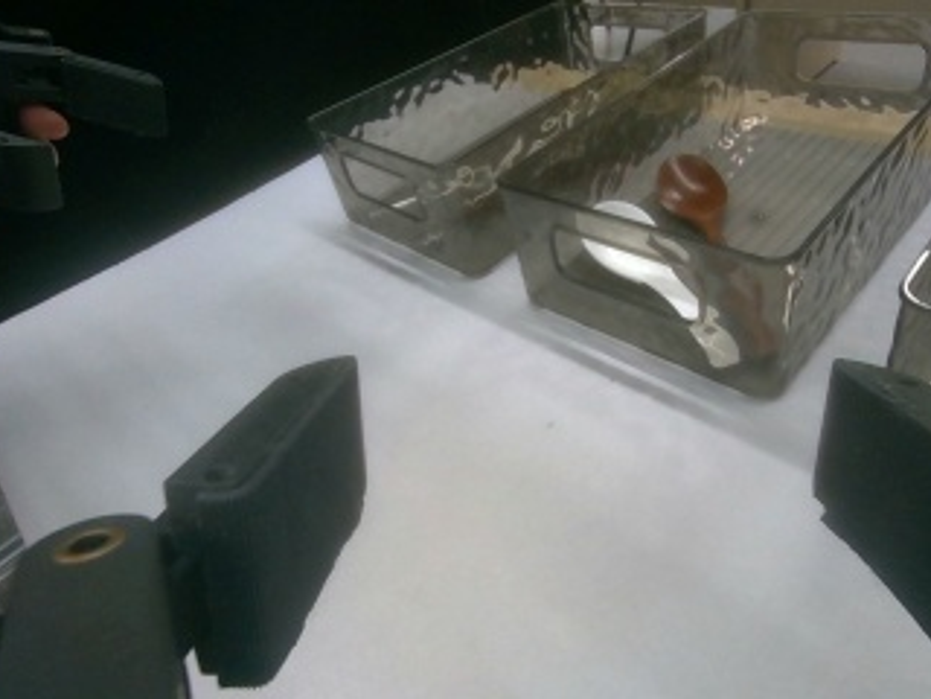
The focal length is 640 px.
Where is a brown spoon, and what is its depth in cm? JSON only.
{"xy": [693, 193], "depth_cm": 37.7}
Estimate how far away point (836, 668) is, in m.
0.197
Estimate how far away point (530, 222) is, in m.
0.312
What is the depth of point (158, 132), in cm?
28.1
